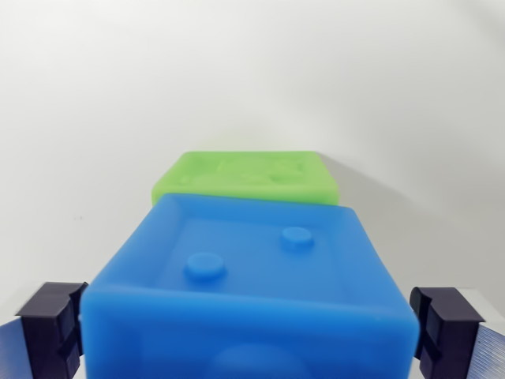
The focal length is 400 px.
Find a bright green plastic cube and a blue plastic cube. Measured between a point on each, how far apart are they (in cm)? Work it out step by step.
Bright green plastic cube: at (297, 177), depth ≈ 12.5 cm
Blue plastic cube: at (309, 279), depth ≈ 7.4 cm
Offset in the image plane ≈ 2.1 cm
Depth offset = 12.5 - 7.4 = 5.1 cm
Distance = sqrt(offset in the image plane^2 + depth offset^2) = sqrt(2.1^2 + 5.1^2) = 5.5 cm
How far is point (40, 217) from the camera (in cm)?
16.6
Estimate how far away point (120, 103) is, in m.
0.153
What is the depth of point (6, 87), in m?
0.151
